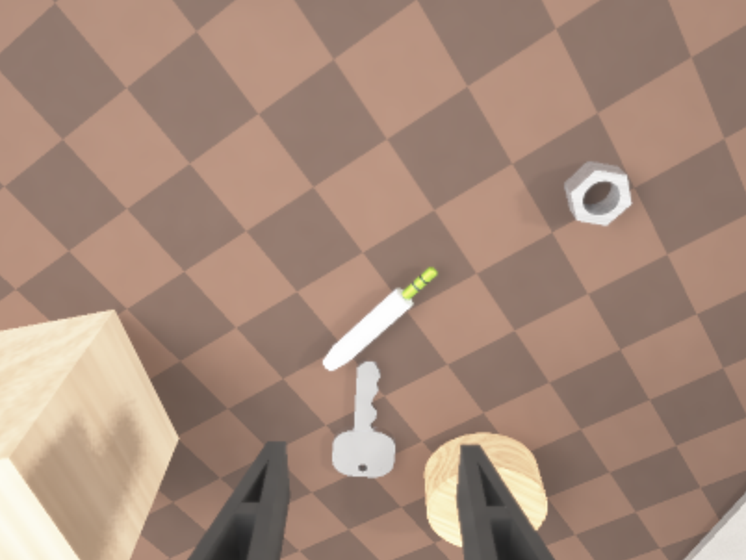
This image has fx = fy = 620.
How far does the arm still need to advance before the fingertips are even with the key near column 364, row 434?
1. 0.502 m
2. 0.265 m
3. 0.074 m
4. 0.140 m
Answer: 3
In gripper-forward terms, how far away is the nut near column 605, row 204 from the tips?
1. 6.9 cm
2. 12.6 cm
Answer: 1
